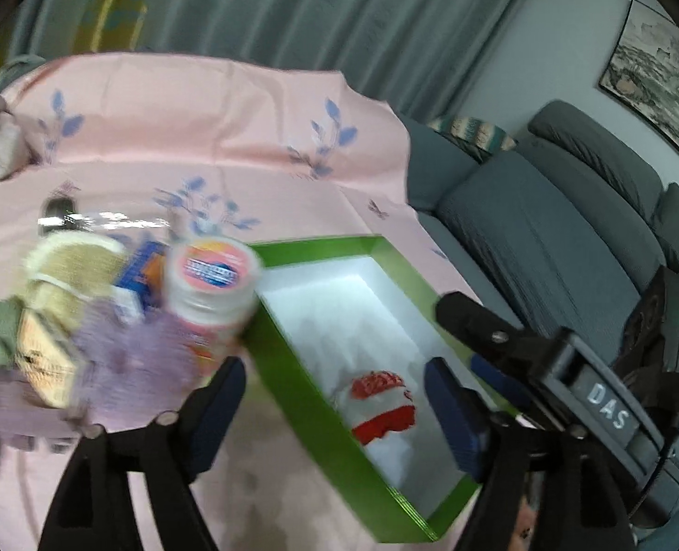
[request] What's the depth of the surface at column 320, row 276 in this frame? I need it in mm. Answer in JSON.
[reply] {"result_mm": 341}
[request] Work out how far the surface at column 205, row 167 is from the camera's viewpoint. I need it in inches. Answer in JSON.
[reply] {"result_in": 17.3}
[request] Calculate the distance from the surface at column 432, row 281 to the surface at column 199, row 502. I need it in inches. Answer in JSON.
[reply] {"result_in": 18.7}
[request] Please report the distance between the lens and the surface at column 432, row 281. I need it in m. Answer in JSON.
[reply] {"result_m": 0.497}
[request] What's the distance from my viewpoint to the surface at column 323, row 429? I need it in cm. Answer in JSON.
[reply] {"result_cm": 16.7}
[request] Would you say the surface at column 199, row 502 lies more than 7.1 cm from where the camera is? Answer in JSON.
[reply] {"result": true}
